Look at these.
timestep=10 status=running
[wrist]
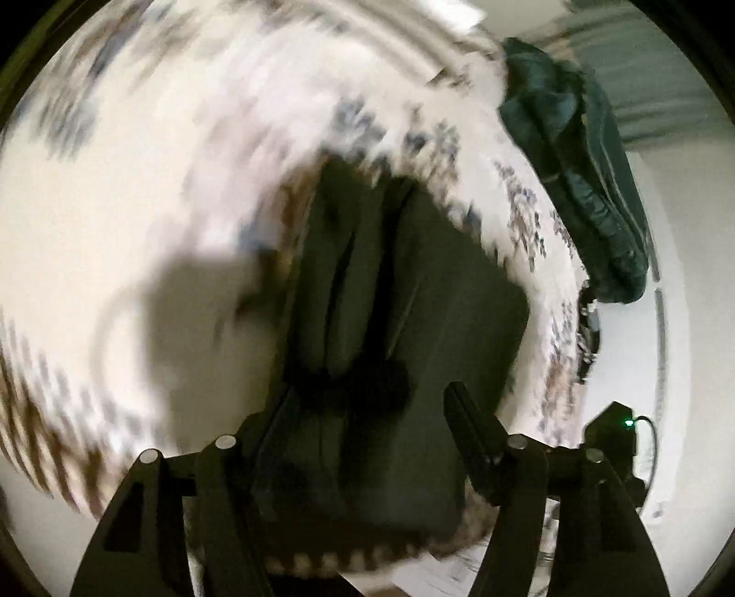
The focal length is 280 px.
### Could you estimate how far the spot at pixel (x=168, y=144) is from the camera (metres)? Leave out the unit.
0.143

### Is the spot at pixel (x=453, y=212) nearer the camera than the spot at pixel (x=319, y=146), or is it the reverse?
spot at pixel (x=319, y=146)

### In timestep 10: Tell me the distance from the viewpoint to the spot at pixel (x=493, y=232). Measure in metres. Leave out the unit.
0.398

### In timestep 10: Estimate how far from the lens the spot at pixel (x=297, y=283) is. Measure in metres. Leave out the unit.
0.202

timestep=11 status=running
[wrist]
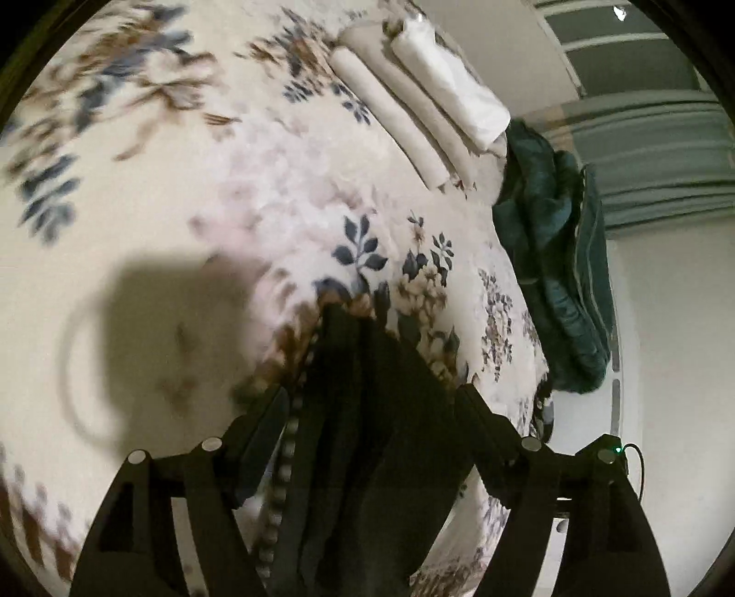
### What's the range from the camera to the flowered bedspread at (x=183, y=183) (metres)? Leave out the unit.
0.157

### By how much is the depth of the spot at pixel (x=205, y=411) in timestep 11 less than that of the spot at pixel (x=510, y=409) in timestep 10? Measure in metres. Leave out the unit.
0.241

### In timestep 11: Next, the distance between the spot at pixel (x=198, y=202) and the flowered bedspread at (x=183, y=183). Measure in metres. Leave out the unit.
0.021

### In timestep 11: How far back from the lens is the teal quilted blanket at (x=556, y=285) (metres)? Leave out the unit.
0.625

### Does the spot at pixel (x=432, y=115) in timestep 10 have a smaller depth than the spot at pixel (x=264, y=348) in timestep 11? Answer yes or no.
No.

